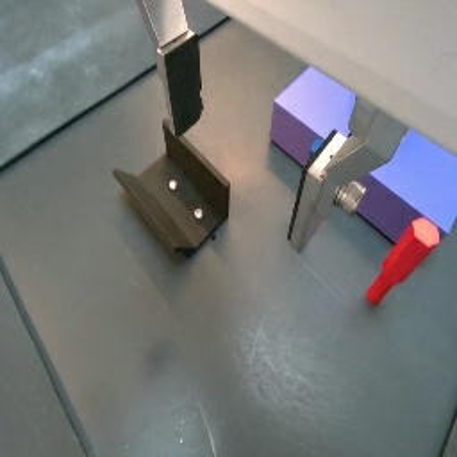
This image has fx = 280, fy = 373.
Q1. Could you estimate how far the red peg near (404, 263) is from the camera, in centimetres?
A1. 24.6 centimetres.

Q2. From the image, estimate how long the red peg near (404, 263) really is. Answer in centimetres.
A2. 9.6 centimetres.

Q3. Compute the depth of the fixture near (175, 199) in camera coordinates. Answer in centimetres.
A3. 36.1 centimetres.

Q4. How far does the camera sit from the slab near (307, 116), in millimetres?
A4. 357 millimetres.

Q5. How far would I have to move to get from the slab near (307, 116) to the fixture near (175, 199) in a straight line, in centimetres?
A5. 18.8 centimetres.

